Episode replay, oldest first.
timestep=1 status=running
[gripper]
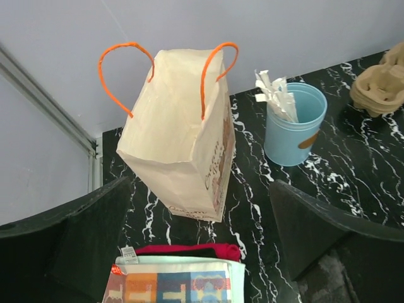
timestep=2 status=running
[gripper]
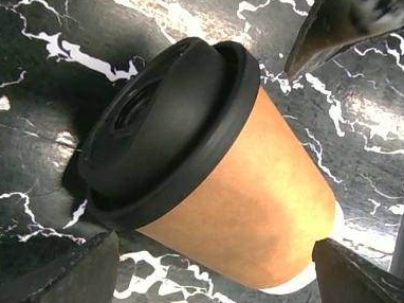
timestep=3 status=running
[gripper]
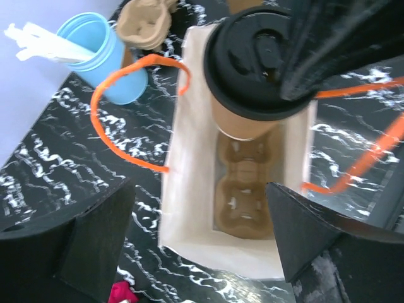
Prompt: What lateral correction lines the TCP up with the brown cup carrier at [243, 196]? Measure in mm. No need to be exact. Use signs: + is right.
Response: 75

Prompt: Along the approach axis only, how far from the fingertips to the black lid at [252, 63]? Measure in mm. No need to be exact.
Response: 68

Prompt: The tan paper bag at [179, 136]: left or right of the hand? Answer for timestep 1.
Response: left

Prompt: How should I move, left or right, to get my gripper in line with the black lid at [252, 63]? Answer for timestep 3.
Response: right

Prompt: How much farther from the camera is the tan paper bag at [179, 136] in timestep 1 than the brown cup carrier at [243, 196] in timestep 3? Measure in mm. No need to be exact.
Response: 108

